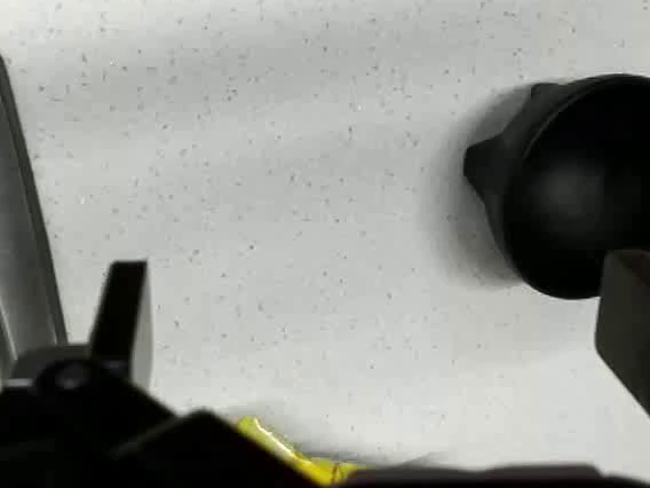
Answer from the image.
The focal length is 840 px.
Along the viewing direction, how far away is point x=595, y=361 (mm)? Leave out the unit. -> 589
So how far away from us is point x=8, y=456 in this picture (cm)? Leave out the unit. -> 10.2
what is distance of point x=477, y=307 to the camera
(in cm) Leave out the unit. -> 53.0
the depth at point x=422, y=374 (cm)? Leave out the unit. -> 53.1
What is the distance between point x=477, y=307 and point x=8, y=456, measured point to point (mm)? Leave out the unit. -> 447
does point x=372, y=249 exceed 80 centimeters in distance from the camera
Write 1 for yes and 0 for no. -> 0
